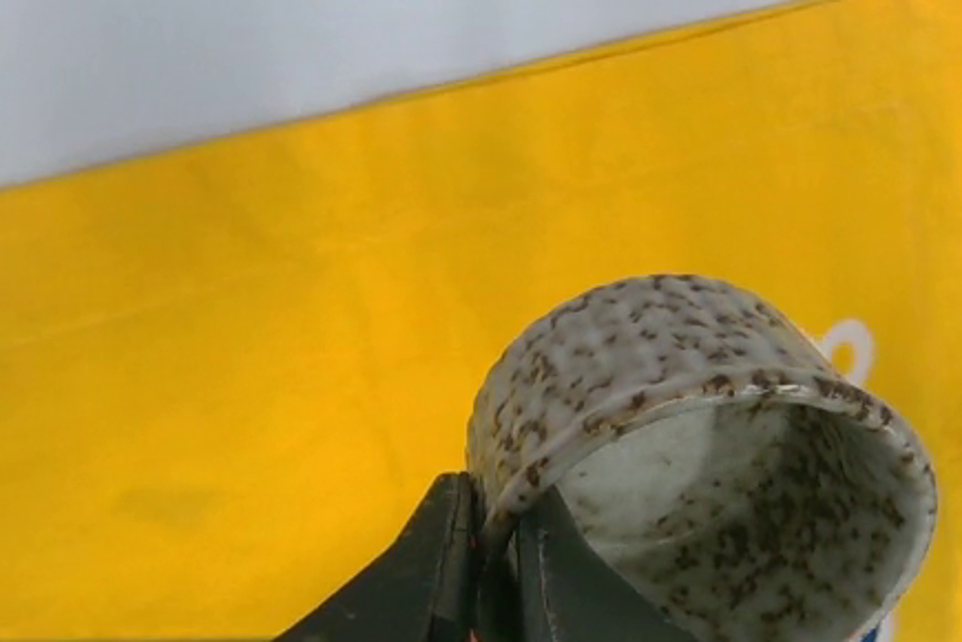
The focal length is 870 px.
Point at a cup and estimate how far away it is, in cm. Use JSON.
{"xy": [755, 492], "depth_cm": 16.3}
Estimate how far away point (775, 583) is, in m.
0.156
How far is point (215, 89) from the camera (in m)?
0.261
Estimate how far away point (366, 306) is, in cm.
29.1
